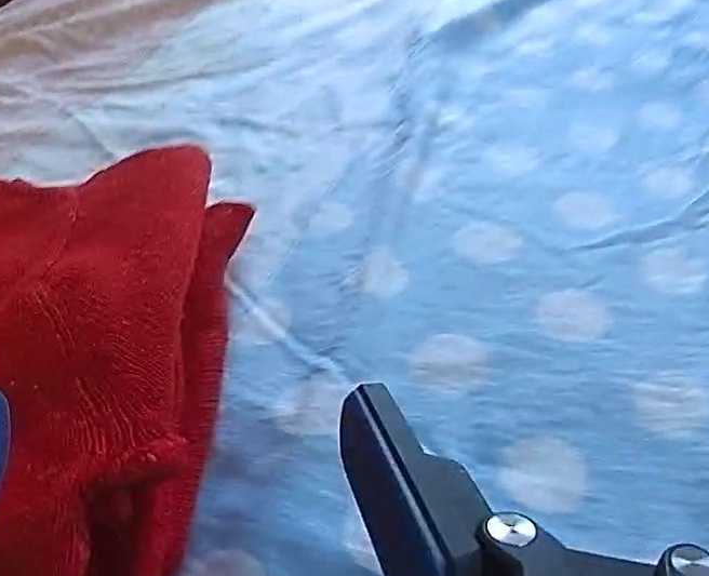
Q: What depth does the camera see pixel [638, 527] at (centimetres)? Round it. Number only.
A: 18
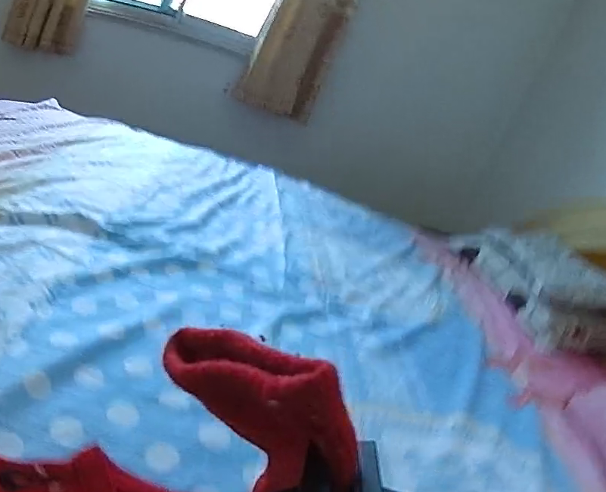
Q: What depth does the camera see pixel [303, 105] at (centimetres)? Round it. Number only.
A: 193
